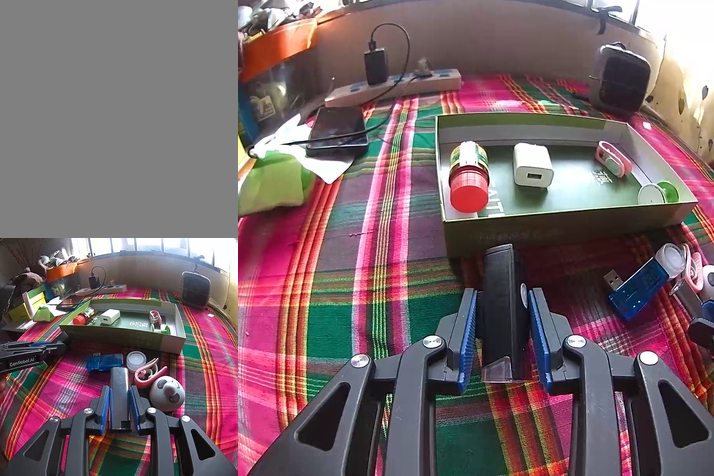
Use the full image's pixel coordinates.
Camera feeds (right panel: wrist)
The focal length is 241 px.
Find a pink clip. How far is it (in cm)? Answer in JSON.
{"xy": [613, 159], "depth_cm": 23.0}
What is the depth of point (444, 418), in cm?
9.5
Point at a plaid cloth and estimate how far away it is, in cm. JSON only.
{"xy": [345, 280], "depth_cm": 13.6}
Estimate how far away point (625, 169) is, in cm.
23.7
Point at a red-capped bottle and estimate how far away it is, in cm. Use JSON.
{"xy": [469, 179], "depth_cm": 16.1}
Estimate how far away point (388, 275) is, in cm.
14.3
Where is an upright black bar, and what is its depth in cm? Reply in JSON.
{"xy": [500, 308], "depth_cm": 10.4}
